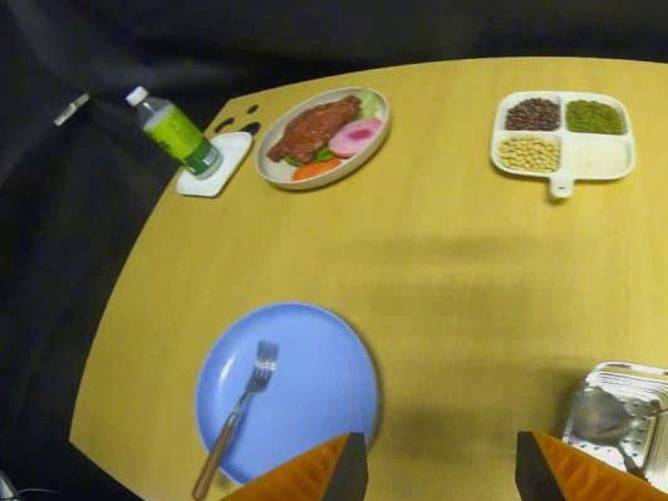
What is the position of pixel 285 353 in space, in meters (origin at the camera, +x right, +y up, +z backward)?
(-0.052, -0.116, -0.402)

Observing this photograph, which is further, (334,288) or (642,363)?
(334,288)

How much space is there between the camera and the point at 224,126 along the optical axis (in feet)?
2.610

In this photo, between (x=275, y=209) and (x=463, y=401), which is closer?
(x=463, y=401)

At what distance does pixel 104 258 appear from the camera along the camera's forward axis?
0.964m

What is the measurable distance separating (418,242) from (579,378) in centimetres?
22.3

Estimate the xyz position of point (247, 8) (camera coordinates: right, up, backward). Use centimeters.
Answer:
(-19.9, 51.6, -63.7)

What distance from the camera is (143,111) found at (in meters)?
0.564

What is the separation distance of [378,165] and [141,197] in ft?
2.622

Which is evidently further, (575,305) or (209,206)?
(209,206)

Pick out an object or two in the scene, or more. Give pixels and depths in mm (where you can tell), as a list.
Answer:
- blue plate (312, 379): 374 mm
- wire cutlery holder (641, 417)
- bottle (176, 131): 598 mm
- fork (227, 431): 355 mm
- food plate (324, 137): 564 mm
- wooden desk (482, 291): 357 mm

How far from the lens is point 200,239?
0.594 m

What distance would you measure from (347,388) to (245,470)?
5.91 inches

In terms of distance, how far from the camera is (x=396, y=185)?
48.4 centimetres

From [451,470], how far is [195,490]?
0.239 m

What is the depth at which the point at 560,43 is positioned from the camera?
0.530m

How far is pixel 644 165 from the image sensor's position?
344mm

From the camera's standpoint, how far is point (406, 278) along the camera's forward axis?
1.321 feet
